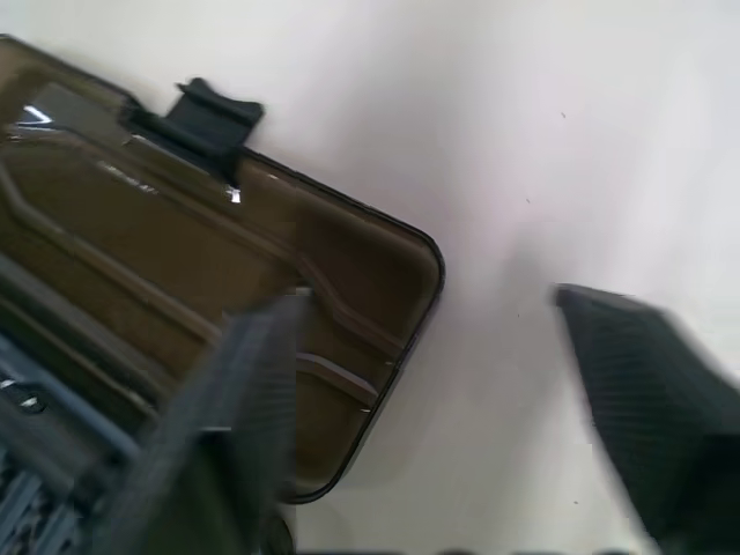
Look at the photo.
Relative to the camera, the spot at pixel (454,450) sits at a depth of 116 millimetres.
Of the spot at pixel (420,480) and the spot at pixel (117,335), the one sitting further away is the spot at pixel (117,335).
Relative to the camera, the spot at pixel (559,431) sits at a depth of 112 millimetres.
